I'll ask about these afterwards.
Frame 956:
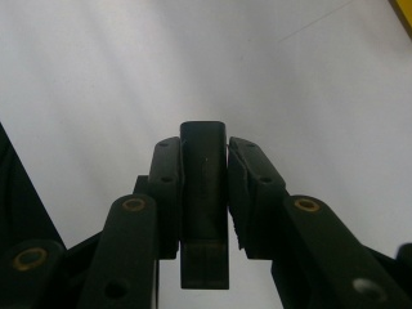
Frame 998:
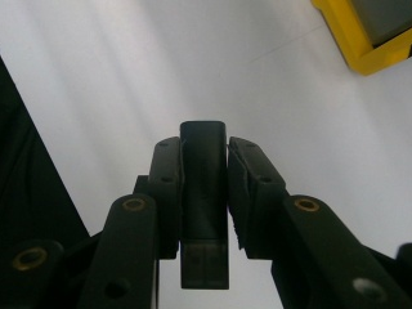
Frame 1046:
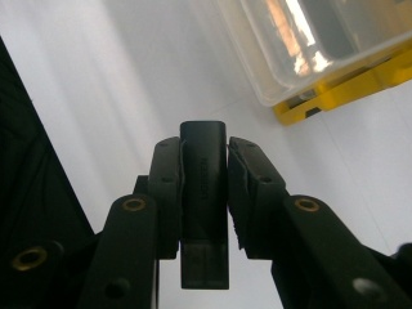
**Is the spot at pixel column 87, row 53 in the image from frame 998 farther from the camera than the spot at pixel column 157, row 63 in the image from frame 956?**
yes

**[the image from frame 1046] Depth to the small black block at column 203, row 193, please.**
3.8 inches

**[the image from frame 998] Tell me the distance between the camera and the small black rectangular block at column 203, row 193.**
3.8 inches

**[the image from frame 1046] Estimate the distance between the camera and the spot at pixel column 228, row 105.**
15.1 inches

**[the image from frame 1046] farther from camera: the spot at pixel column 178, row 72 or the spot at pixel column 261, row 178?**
the spot at pixel column 178, row 72

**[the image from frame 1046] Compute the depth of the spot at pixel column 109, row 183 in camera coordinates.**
14.4 inches

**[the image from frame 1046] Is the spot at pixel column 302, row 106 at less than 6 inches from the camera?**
no

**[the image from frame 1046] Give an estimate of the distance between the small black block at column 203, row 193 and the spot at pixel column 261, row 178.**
1.0 inches

